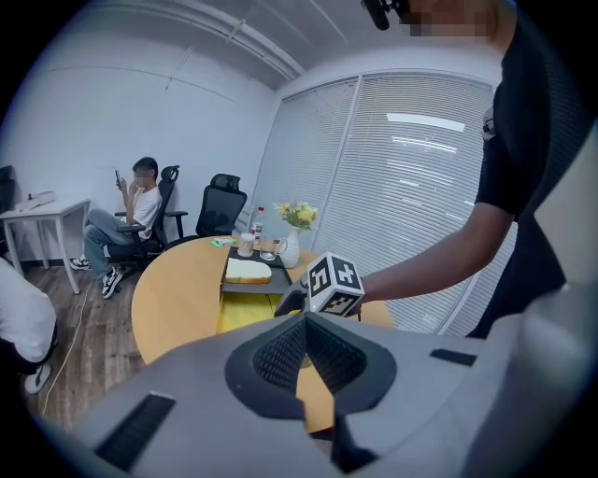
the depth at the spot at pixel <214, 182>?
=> 1.298 m
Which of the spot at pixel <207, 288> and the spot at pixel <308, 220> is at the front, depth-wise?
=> the spot at pixel <207, 288>
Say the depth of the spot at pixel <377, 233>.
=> 0.848 m
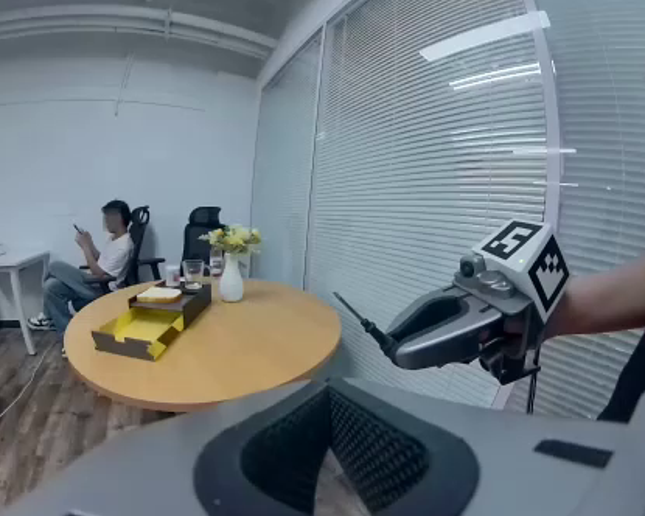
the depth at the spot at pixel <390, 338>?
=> 0.203 m
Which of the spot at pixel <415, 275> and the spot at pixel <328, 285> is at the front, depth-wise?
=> the spot at pixel <415, 275>
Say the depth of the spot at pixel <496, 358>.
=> 0.198 m
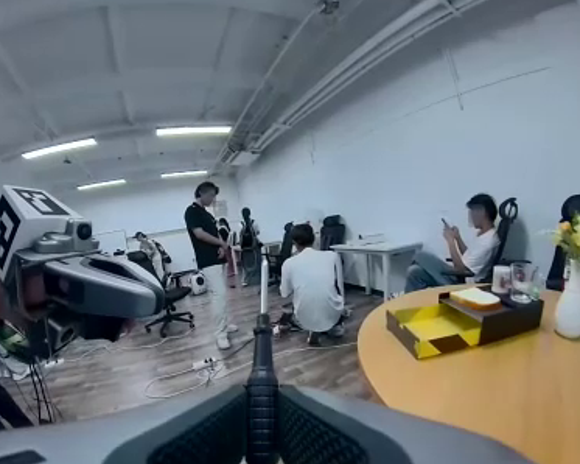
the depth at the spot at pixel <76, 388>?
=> 1.263 m
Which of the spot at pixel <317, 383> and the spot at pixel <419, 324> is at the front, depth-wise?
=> the spot at pixel <419, 324>
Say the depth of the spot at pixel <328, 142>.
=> 3.726 m
